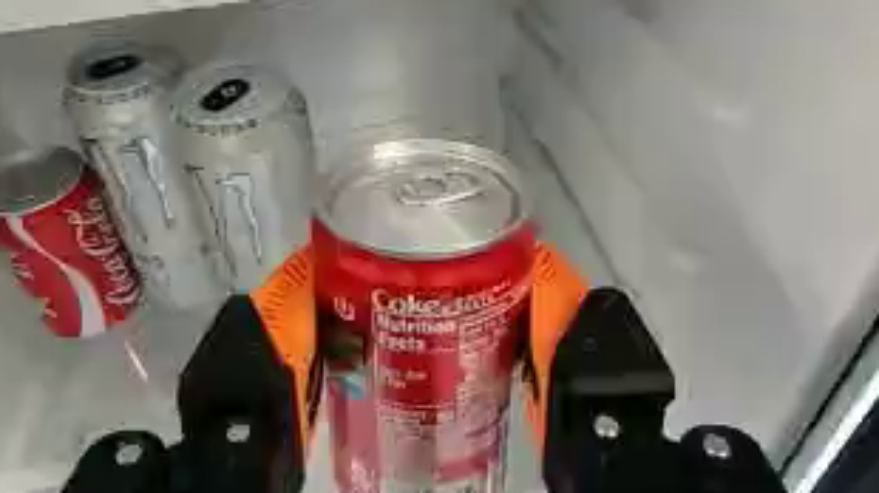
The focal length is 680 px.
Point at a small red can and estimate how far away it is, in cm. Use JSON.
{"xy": [41, 205], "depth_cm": 34.2}
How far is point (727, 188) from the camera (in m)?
0.28
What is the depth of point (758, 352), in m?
0.28
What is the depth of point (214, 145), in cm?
30.9
